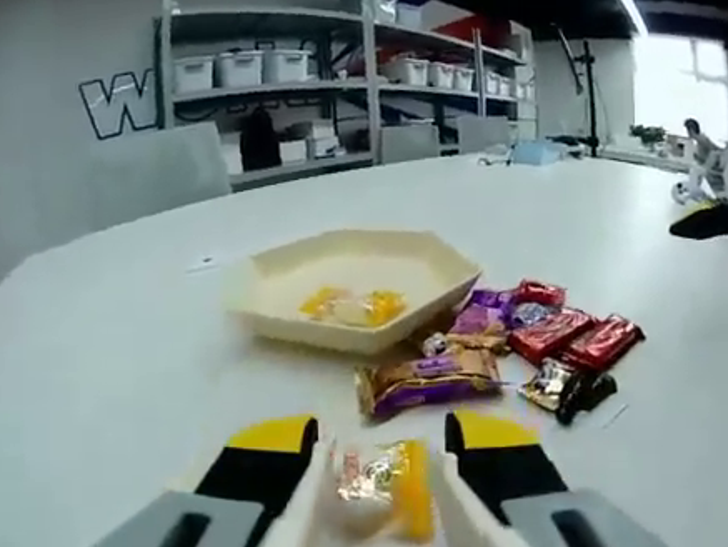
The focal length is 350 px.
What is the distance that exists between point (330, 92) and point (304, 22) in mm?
652

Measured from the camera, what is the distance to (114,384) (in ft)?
0.699

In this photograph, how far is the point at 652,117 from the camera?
11.217ft

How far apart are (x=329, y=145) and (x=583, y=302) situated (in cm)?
261.8

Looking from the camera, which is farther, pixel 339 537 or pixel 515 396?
pixel 515 396

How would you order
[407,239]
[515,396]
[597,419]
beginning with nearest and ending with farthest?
1. [597,419]
2. [515,396]
3. [407,239]

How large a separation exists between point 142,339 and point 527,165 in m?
1.263

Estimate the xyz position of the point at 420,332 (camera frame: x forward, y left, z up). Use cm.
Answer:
(24.1, -3.9, -4.1)

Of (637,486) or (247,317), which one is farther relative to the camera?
(247,317)

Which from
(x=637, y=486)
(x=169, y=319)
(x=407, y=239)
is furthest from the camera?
(x=407, y=239)

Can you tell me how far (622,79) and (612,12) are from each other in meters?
1.084

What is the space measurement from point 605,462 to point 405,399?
11.7 cm

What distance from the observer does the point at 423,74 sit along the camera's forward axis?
2728 millimetres

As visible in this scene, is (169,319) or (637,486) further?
(169,319)

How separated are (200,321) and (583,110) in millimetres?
5347

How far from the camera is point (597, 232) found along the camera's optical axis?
43.7 cm

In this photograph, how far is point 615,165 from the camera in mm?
1244

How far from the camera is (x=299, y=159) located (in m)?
2.575

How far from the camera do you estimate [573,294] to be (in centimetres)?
28.7

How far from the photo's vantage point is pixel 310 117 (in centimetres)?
280.2

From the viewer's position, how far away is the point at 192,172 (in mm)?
997

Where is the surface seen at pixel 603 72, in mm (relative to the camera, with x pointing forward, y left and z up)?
(3788, -3671, 3061)

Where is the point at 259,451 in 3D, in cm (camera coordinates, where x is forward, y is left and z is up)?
(8.3, 2.9, -4.8)
